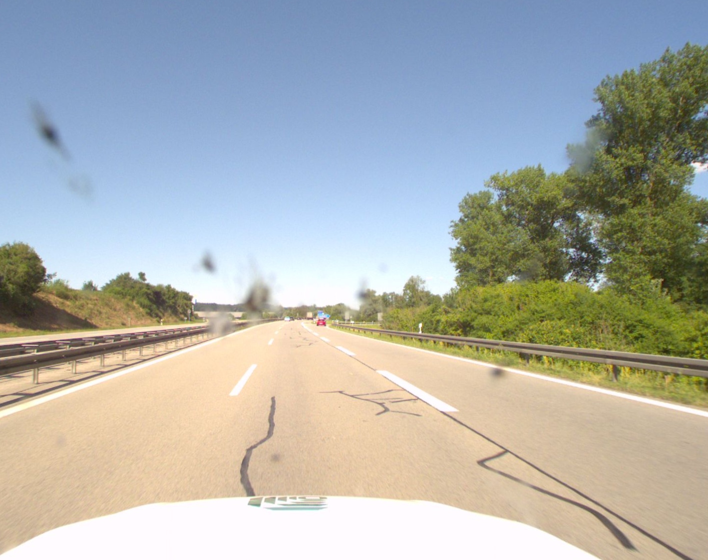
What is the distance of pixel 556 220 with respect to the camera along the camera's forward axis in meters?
85.6

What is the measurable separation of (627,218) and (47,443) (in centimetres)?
7251

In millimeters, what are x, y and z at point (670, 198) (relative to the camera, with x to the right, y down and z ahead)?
(36832, -9304, 65546)

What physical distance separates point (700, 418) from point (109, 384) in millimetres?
10879

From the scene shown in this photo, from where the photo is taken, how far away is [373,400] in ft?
28.8

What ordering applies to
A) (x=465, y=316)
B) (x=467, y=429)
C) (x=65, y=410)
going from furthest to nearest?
(x=465, y=316) → (x=65, y=410) → (x=467, y=429)

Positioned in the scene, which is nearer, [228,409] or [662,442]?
[662,442]

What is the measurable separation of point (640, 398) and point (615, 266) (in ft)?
215

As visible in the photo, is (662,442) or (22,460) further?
(662,442)

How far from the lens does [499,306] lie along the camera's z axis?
40.6 meters

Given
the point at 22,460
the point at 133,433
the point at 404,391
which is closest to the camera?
the point at 22,460

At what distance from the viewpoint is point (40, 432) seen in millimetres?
5769

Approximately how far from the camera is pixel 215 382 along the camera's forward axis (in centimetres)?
1085

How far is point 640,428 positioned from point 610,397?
2.86 meters

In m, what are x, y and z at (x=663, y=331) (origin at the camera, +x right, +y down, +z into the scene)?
(17.84, 3.16, 31.86)

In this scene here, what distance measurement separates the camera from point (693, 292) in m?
62.6

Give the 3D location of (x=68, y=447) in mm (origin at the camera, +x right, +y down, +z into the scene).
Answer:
(-3423, 1966, 5222)

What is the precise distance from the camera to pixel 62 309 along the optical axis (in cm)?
5331

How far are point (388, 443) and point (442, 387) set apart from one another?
5235 millimetres

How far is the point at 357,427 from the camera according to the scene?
663cm

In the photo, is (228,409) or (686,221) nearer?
(228,409)

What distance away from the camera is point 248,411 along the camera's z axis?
7.56 m

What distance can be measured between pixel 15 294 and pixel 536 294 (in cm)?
4651
